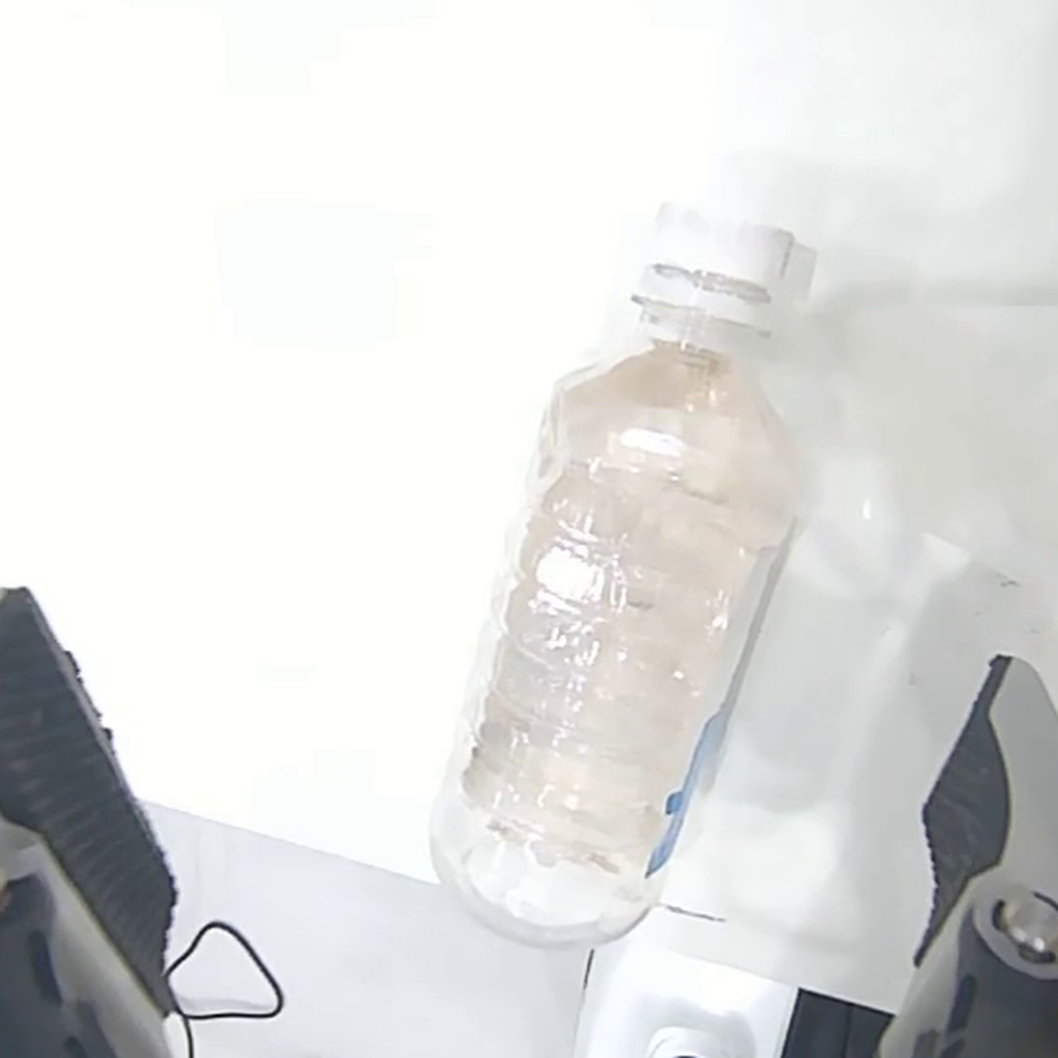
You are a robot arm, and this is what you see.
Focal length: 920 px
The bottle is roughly 2.4 inches across.
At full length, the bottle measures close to 6.8 inches.
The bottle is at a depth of 7.7 inches.
